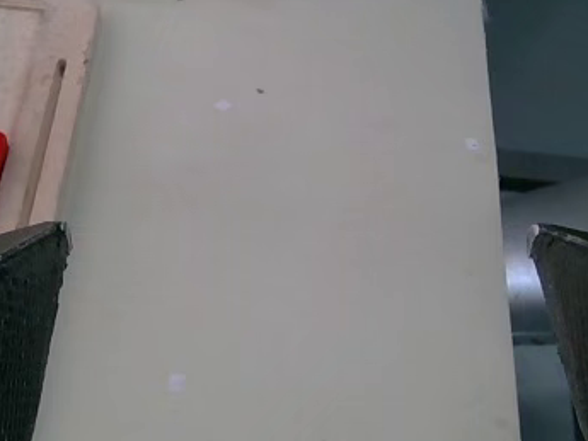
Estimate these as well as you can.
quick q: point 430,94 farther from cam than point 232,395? Yes.
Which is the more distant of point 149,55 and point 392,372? Point 149,55.
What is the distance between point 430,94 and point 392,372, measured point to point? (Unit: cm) 10.5 centimetres.
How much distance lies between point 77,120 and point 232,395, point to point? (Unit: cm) 10.0 centimetres.
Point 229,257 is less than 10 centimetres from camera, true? No.
